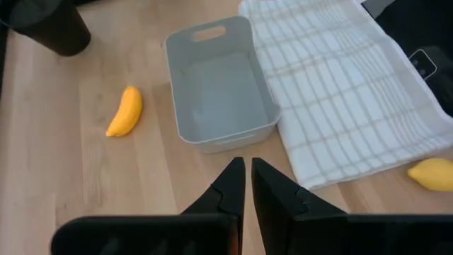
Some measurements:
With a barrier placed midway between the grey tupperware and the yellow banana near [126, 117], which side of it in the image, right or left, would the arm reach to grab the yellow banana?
left
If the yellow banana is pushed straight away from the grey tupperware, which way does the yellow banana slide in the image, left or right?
left
